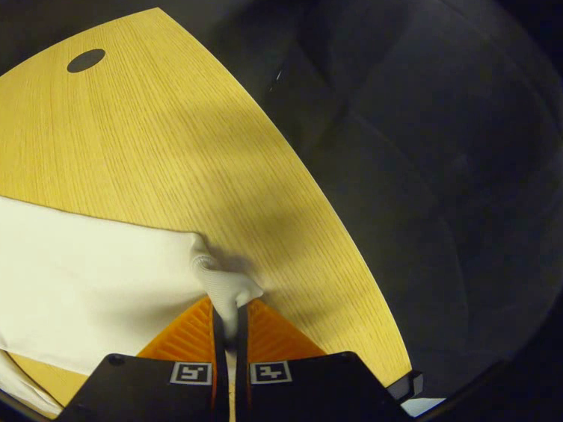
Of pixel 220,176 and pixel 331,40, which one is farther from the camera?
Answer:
pixel 331,40
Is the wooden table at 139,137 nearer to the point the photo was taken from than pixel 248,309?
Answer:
nope
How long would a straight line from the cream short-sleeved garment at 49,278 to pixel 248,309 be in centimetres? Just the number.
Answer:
15.0
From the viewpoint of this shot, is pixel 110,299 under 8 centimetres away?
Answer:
nope
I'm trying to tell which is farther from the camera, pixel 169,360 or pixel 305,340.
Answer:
pixel 305,340
